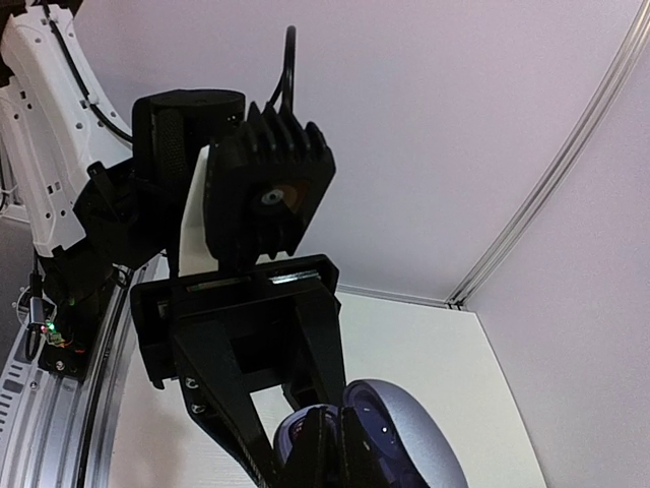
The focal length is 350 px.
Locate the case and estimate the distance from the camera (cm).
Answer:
[416, 447], 7.5 cm

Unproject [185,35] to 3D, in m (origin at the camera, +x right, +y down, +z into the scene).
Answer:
(-0.194, -0.285, 0.391)

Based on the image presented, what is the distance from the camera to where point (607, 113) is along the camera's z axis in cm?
49.6

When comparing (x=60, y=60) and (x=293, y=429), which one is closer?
(x=293, y=429)

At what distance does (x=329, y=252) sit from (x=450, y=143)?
1.019 feet

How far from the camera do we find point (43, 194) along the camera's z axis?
0.870 feet

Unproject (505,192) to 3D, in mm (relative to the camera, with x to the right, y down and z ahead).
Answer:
(369, -104, 647)

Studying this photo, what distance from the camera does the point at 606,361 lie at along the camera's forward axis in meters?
0.436

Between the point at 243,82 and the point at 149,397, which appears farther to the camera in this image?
the point at 243,82

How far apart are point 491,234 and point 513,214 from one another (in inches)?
2.73

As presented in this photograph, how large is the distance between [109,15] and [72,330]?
433mm

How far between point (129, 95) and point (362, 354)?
0.557 m

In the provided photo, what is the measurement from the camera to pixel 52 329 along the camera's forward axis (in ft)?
1.041

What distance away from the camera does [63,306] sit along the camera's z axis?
1.122ft

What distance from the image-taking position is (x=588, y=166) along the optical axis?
54.2 cm

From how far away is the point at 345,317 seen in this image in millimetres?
615

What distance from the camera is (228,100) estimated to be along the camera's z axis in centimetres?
17.7

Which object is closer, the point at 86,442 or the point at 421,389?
the point at 86,442
